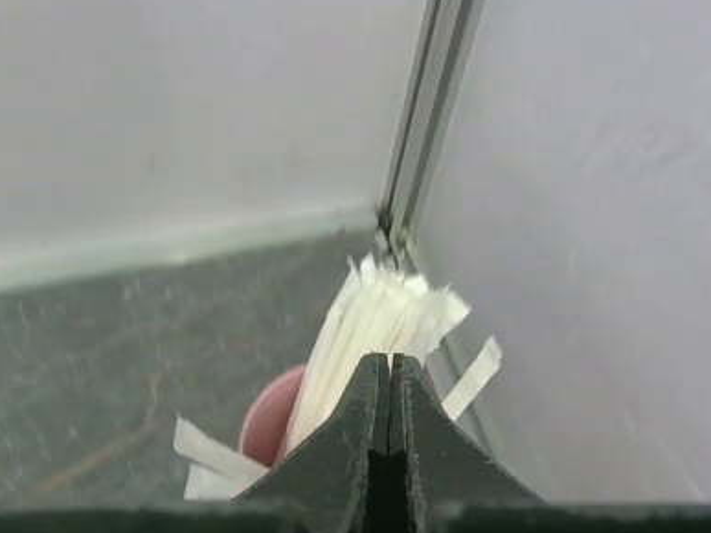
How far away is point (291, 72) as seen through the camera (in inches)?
21.00

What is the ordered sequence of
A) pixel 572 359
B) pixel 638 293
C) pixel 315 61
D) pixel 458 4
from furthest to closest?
pixel 315 61
pixel 458 4
pixel 572 359
pixel 638 293

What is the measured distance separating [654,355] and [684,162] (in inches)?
4.25

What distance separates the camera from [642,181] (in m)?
0.358

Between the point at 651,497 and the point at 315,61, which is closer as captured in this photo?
the point at 651,497

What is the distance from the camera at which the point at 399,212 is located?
66.9 centimetres

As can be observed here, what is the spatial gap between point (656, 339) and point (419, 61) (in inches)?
11.41

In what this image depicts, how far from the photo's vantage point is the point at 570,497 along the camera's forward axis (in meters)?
0.490

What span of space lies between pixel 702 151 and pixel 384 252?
1.175 feet

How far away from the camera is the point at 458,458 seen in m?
0.091

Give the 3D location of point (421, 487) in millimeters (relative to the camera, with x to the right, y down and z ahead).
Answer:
(8, 25, 81)

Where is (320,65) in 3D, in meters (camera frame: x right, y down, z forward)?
(-0.025, -0.149, 0.537)

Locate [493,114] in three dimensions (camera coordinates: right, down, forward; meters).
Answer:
(0.096, -0.106, 0.497)

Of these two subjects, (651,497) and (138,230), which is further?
(138,230)

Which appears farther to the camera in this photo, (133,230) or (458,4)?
(133,230)

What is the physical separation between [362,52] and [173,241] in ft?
0.748

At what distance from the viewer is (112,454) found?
511 mm

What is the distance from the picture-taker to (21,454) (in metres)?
0.504

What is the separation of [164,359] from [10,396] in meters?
0.109

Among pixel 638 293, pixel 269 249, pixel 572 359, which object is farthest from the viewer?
pixel 269 249

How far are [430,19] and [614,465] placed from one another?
332 millimetres

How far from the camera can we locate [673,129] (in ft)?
1.081

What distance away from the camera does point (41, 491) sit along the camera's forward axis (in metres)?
0.491
